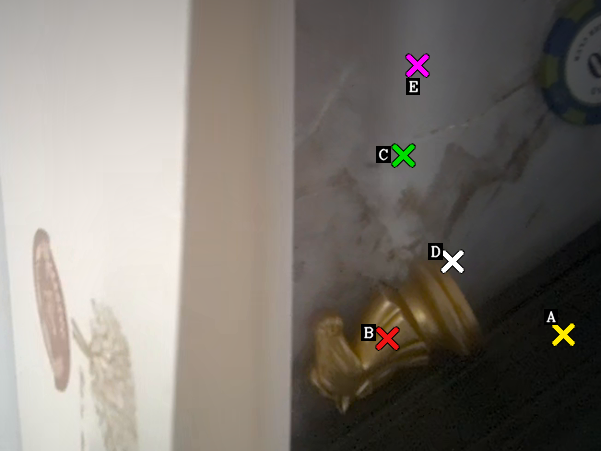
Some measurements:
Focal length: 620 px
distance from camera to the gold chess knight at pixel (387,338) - 20.8cm
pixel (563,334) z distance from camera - 21.4cm
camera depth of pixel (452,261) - 23.0cm
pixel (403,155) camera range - 20.8cm
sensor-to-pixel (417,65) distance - 20.0cm
